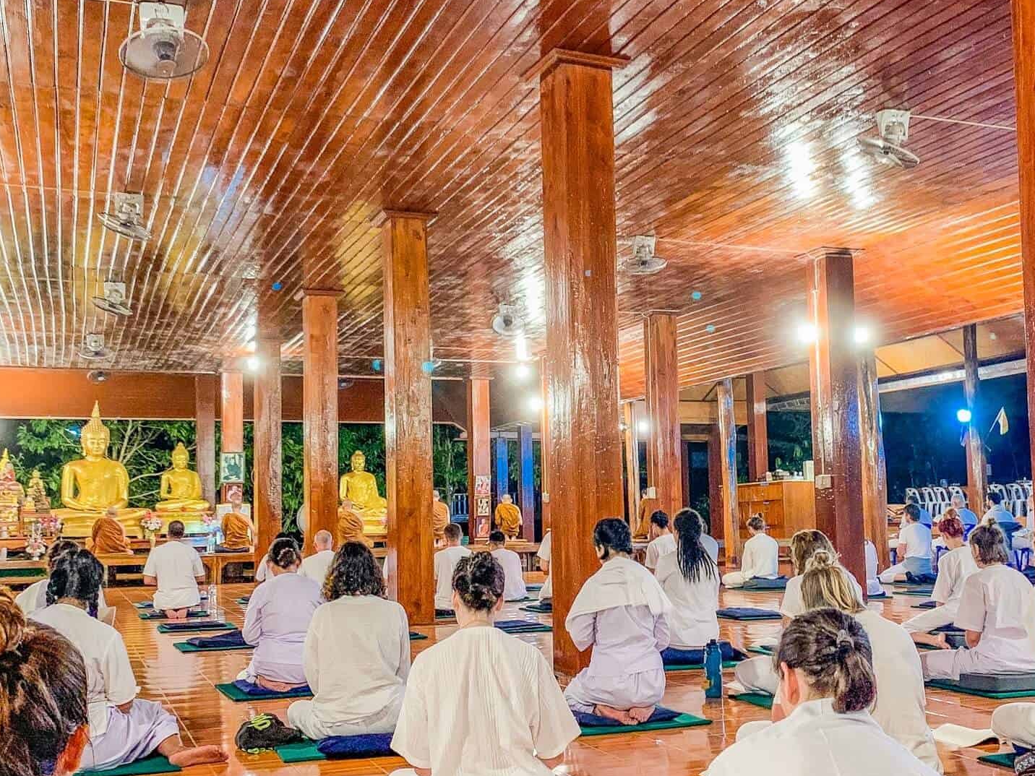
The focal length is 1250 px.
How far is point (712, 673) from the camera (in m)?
7.211
